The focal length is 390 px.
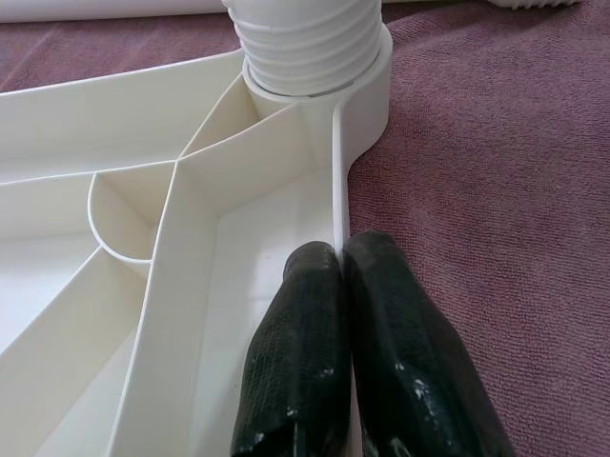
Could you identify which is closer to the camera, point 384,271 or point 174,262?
point 384,271

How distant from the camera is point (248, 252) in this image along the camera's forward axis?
0.148 meters

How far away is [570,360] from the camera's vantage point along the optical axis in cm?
9.9

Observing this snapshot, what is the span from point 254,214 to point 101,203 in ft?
0.194

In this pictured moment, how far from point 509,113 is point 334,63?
74 mm

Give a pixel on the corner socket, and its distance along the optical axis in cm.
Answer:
(366, 94), 13.5 cm

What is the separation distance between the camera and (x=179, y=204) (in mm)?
137

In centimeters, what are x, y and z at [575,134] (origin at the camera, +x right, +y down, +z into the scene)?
(9.4, -3.3, 13.6)

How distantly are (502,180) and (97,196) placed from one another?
14.9 centimetres

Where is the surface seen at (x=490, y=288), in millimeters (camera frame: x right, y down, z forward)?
(54, 18, 114)

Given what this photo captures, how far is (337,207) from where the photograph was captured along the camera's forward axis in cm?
10.3

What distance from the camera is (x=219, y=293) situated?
141 millimetres

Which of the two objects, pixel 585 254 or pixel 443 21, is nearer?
pixel 585 254

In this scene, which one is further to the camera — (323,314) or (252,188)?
(252,188)

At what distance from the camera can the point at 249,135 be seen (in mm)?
138

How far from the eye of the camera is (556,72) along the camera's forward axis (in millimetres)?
152

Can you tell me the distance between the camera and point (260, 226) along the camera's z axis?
0.504 feet

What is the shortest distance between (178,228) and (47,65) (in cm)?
22.9
